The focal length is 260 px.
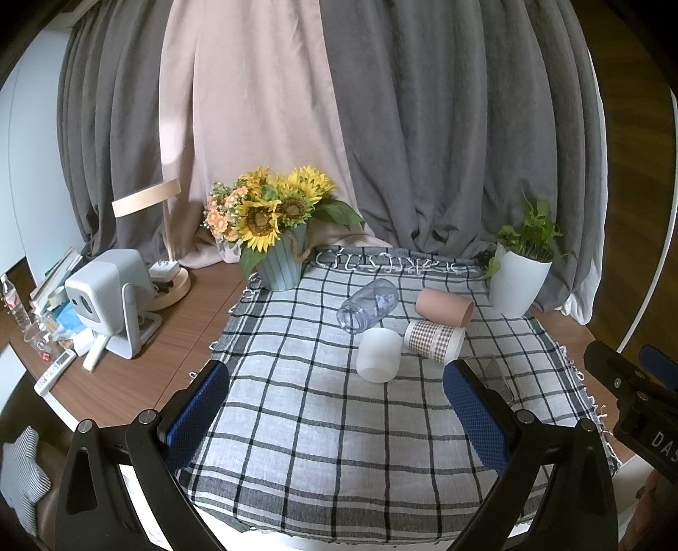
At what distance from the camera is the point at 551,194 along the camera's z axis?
41.7 centimetres

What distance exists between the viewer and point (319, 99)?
1.615 ft

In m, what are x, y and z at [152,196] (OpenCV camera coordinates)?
(-0.368, -0.182, 0.404)

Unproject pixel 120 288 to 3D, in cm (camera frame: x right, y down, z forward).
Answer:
(-38.6, 0.2, 35.0)

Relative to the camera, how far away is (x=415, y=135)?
18.84 inches

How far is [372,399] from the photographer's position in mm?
351

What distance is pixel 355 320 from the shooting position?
48.9 centimetres

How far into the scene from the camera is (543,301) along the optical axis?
509 mm

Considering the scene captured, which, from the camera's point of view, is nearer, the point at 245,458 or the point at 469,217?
the point at 245,458

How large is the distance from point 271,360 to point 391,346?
19.6 cm

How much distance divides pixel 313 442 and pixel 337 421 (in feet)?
0.146

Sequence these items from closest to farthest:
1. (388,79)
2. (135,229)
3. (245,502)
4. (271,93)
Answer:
(245,502), (388,79), (271,93), (135,229)

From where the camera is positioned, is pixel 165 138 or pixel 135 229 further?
pixel 135 229

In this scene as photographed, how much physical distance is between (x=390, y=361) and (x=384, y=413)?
0.075m

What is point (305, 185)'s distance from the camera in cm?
48.8

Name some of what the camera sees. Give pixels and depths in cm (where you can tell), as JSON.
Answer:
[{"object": "white cup", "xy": [378, 355], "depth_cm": 35.6}, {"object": "pink cup", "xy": [444, 306], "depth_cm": 45.1}, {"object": "projector", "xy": [106, 293]}, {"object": "checked paper cup", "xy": [433, 340], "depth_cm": 38.3}, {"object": "checked cloth", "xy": [322, 416], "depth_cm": 32.8}, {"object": "sunflower pot", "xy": [282, 263], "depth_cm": 54.3}]

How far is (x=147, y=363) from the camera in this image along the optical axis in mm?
387

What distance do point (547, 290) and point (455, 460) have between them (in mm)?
504
